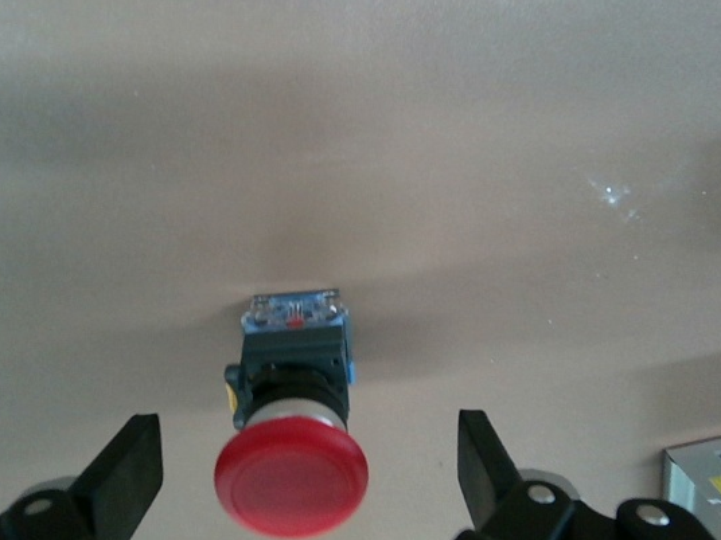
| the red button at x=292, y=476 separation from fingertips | 3.8 cm |
